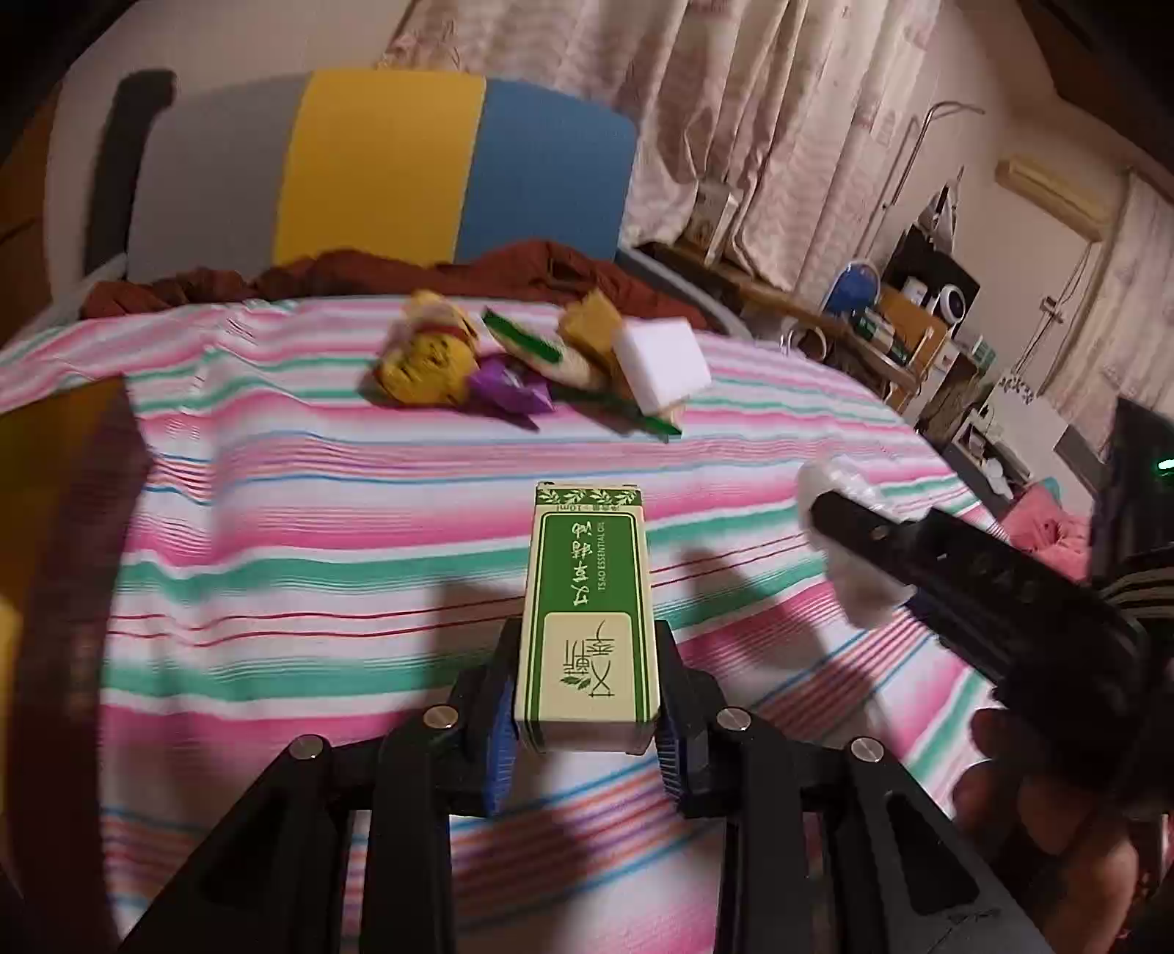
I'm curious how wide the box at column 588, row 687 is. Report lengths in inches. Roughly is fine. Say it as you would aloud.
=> One inch
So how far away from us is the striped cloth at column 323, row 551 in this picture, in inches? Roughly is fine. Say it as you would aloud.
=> Six inches
